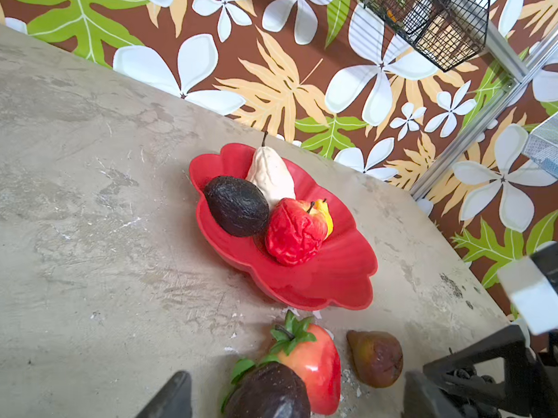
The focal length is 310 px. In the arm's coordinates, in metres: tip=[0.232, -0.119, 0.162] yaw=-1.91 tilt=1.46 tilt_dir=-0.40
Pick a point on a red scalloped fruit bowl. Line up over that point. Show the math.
Red scalloped fruit bowl: at (332, 281)
Going straight down, the gripper lands: below the picture
Offset right in the picture ≈ 0.137 m
Offset up in the picture ≈ 0.230 m
Picture right, in the arm's axes = (cos(yaw), sin(yaw)) = (cos(-1.91), sin(-1.91)) = (-0.333, -0.943)
Picture up, in the arm's axes = (-sin(yaw), cos(yaw)) = (0.943, -0.333)
Move = offset right × picture right + offset up × picture up = 0.137 × (-0.333, -0.943) + 0.230 × (0.943, -0.333) = (0.171, -0.206) m
Goal = tip + move = (0.232, -0.119) + (0.171, -0.206) = (0.403, -0.325) m
Distance to move = √(0.171² + (-0.206)²) = 0.268 m
Already lined up (within 0.02 m)? 0.268 ≥ 0.02, so no
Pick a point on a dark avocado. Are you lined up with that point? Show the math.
Dark avocado: at (234, 197)
Going straight down, the gripper lands: below the picture
Offset right in the picture ≈ -0.017 m
Offset up in the picture ≈ 0.235 m
Picture right, in the arm's axes = (cos(yaw), sin(yaw)) = (cos(-1.91), sin(-1.91)) = (-0.333, -0.943)
Picture up, in the arm's axes = (-sin(yaw), cos(yaw)) = (0.943, -0.333)
Move = offset right × picture right + offset up × picture up = -0.017 × (-0.333, -0.943) + 0.235 × (0.943, -0.333) = (0.227, -0.062) m
Goal = tip + move = (0.232, -0.119) + (0.227, -0.062) = (0.459, -0.181) m
Distance to move = √(0.227² + (-0.062)²) = 0.235 m
Lined up (within 0.02 m)? 0.235 ≥ 0.02, so no
